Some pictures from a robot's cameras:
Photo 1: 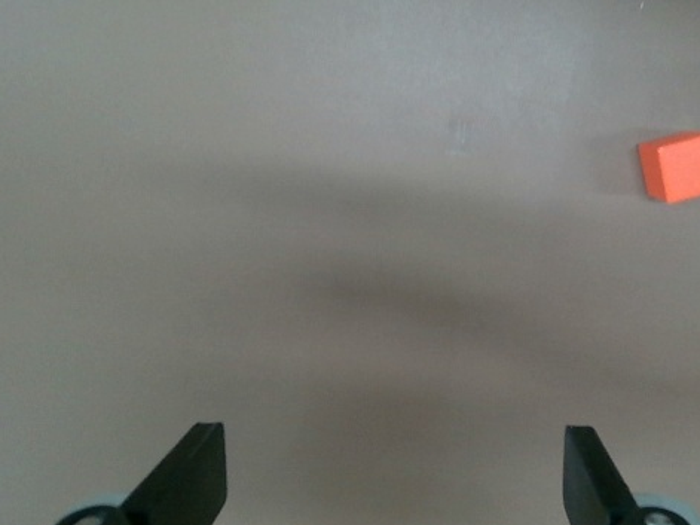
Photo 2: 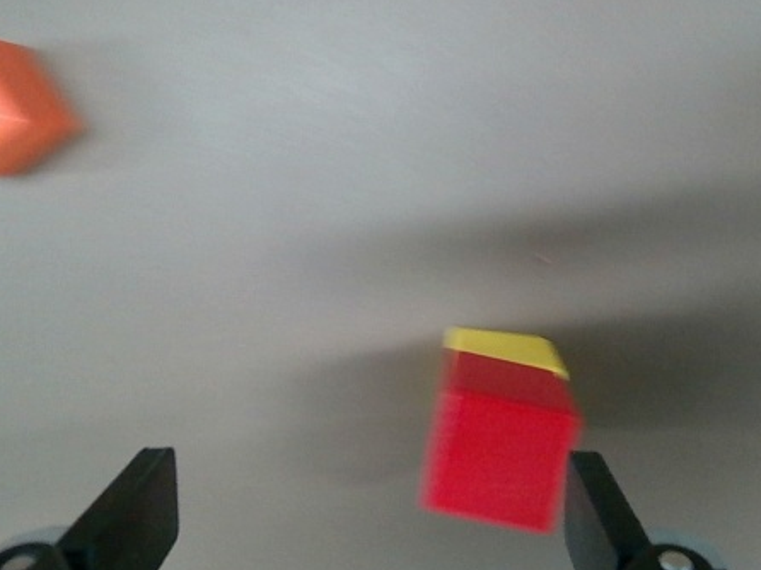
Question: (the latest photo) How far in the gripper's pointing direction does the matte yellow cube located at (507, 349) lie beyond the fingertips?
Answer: 14.1 cm

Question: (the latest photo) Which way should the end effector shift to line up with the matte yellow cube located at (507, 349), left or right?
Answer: Right

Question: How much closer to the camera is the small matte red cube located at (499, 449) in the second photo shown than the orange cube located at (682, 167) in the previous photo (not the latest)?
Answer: 24.0 cm

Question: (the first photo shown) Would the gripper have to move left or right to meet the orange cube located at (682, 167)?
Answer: Right

